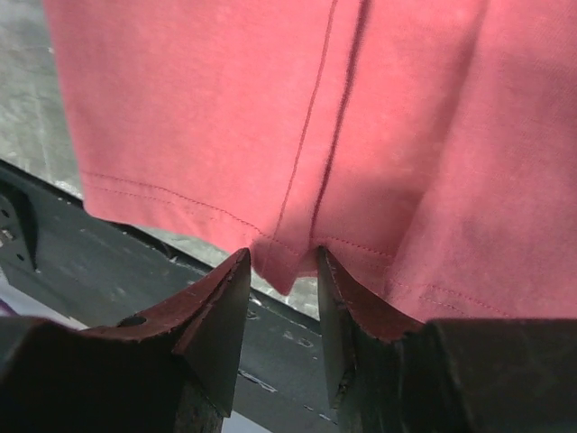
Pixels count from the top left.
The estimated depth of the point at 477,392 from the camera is 3.0 cm.
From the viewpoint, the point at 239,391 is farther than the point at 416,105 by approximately 12.4 cm.
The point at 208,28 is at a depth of 11.8 cm.
